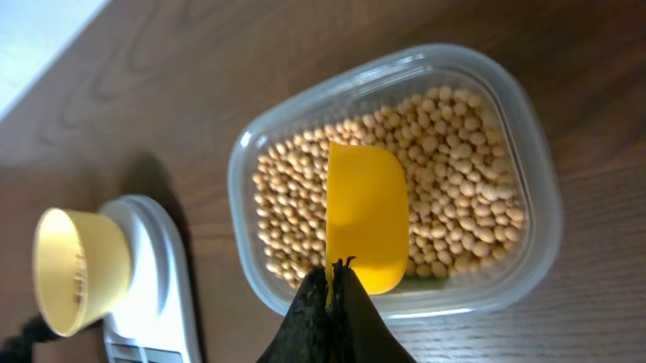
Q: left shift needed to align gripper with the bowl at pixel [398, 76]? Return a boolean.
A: False
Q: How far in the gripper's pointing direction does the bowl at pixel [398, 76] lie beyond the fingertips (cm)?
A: That'd be 9.0 centimetres.
